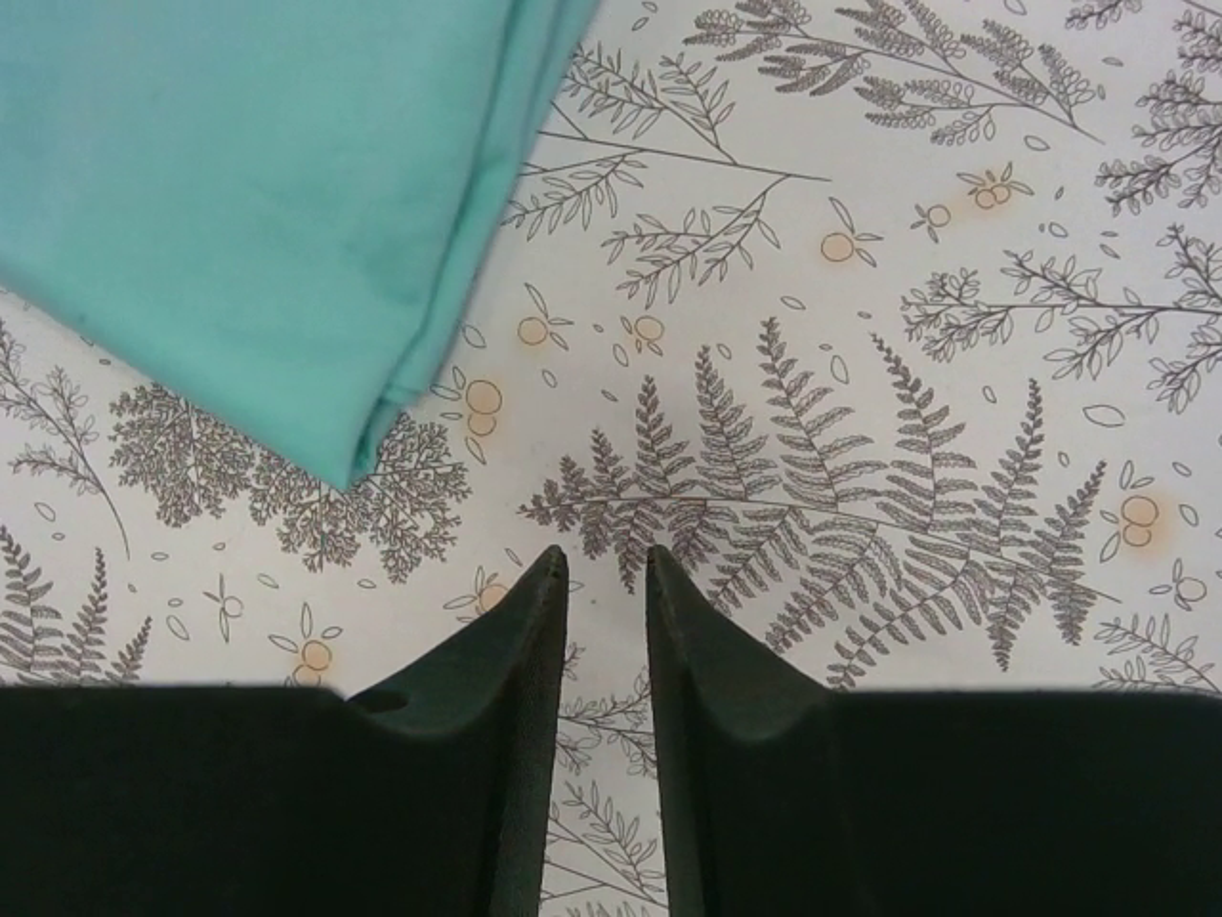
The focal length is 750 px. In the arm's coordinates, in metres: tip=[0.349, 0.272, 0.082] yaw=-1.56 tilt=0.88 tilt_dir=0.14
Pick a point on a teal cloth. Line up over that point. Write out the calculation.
Teal cloth: pixel (256, 190)
Going straight down, the gripper lands at: (643, 534)
Offset right in the image ≈ -0.102 m
Offset up in the image ≈ 0.093 m
Image right, in the arm's axes = (cos(yaw), sin(yaw)) = (cos(-1.56), sin(-1.56)) = (0.011, -1.000)
Image up, in the arm's axes = (-sin(yaw), cos(yaw)) = (1.000, 0.011)
Move = offset right · image right + offset up · image up = -0.102 · (0.011, -1.000) + 0.093 · (1.000, 0.011) = (0.092, 0.103) m
New position = tip + move = (0.349, 0.272) + (0.092, 0.103) = (0.441, 0.375) m
Length of the move = √(0.092² + 0.103²) = 0.138 m
Lined up already (within 0.02 m)? 0.138 ≥ 0.02, so no
